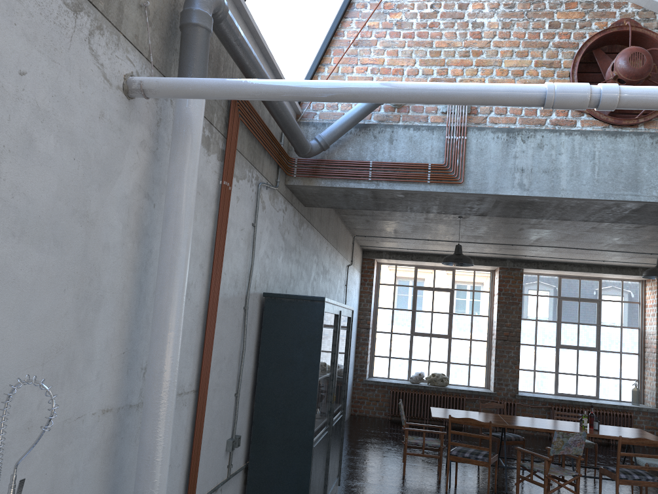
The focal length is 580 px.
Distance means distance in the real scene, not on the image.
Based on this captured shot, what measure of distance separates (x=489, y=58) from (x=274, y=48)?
226 cm

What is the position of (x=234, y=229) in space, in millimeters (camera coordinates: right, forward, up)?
(-719, 4428, 132)

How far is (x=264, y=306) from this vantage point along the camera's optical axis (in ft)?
17.1

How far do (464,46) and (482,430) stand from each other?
31.1ft

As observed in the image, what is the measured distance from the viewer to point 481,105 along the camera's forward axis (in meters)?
2.50

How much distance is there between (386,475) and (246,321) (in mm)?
4623

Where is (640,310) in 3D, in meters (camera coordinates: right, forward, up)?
(7.34, 13.66, -1.49)

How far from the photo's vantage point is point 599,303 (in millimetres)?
13860

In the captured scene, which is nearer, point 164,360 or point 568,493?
point 164,360

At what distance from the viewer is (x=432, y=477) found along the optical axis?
27.5 ft

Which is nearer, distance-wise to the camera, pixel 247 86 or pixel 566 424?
pixel 247 86

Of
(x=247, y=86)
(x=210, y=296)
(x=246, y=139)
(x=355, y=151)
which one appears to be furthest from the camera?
(x=355, y=151)

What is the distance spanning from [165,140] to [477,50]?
389cm

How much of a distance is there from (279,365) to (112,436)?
238 centimetres

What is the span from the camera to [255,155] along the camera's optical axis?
4824 mm

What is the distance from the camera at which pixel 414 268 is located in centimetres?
1465

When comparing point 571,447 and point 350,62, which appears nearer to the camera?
point 350,62

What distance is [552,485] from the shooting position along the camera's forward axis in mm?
8501

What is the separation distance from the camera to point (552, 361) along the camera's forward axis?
13.9 m

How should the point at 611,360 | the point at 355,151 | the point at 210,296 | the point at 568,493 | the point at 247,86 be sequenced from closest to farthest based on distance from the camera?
the point at 247,86
the point at 210,296
the point at 355,151
the point at 568,493
the point at 611,360

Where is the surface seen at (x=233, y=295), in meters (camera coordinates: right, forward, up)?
(-0.74, 4.49, -0.38)

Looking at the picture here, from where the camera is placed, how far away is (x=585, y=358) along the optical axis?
13757mm

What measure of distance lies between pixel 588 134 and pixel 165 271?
439 centimetres
